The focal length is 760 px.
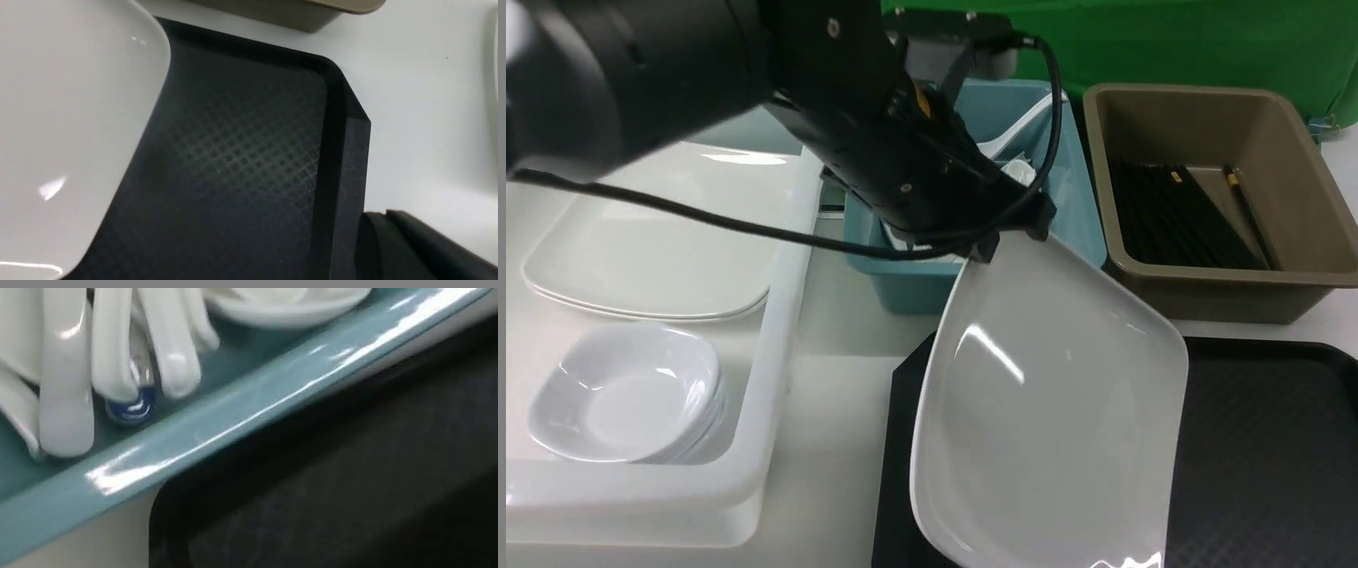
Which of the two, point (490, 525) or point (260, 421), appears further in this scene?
point (490, 525)

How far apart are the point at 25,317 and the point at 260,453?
99 mm

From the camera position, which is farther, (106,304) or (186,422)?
(106,304)

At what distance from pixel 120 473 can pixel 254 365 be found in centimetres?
11.4

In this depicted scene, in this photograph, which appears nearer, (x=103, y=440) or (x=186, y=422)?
(x=186, y=422)

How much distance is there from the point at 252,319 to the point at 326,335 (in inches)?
3.09

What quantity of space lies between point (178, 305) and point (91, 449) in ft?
0.202

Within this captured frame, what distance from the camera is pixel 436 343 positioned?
320mm

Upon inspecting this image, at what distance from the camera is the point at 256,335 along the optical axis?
305mm

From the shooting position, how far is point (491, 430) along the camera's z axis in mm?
319

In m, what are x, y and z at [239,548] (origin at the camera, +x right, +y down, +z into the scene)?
(-0.004, 0.046, 0.291)

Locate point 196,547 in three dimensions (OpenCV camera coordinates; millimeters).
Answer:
(-20, 45, 289)

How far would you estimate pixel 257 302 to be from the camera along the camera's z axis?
0.971 feet

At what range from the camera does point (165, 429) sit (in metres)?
0.203

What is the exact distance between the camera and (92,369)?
272 mm

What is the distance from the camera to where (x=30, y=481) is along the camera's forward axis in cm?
28.2

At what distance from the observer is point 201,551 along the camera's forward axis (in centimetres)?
28.9

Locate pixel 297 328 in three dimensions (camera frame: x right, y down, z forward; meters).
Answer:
(0.019, -0.038, 0.298)

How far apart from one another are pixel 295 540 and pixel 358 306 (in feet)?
0.306

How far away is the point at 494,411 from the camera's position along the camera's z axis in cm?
32.2
